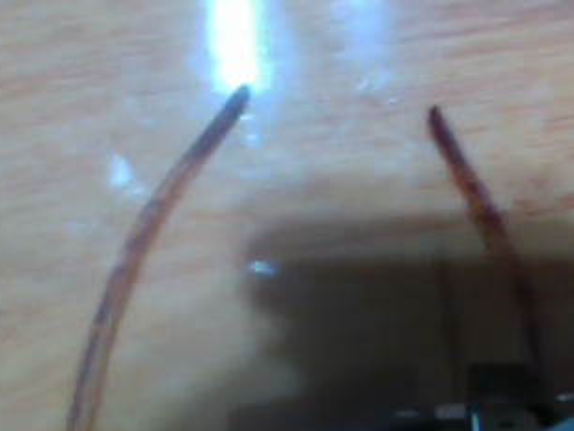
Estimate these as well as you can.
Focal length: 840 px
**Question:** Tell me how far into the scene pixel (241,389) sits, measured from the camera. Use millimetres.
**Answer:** 239 mm

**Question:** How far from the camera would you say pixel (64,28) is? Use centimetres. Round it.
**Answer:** 23 cm

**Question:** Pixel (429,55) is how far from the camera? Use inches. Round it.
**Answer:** 9 in

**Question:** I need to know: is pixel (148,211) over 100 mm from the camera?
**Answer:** yes

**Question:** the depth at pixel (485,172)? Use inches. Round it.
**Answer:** 9 in

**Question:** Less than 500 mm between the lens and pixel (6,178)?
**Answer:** yes

